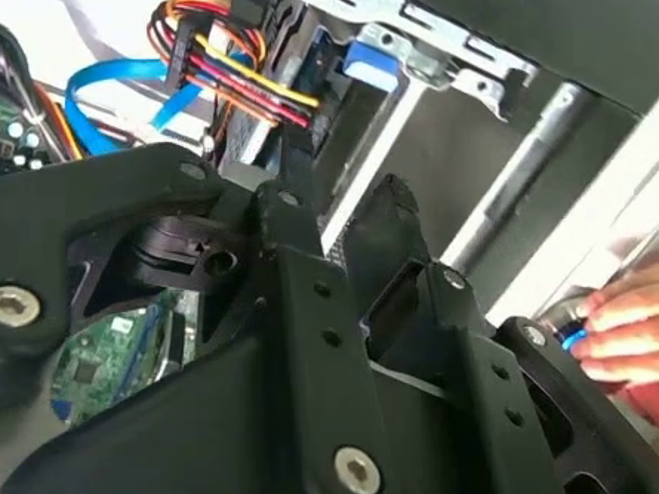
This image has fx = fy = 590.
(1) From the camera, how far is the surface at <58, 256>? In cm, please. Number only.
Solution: 7.4
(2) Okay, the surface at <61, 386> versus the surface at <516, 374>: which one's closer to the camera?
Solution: surface at <516, 374>
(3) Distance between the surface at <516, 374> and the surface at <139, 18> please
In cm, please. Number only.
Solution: 29.0
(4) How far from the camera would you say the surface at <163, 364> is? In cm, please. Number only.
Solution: 34.1
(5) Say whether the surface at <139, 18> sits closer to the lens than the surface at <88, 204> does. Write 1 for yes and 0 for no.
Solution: 0
